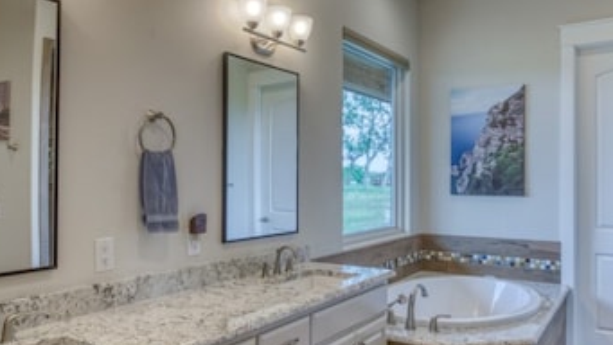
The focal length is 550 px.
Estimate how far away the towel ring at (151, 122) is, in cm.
209.2
